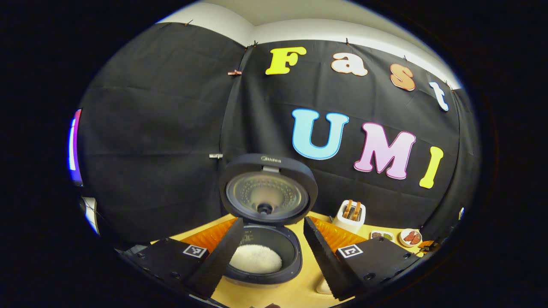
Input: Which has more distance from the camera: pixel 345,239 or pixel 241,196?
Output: pixel 241,196
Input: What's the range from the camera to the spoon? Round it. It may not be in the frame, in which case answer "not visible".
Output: not visible
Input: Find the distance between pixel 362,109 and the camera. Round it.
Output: 61cm
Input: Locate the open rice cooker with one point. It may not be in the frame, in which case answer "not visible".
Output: 263,252
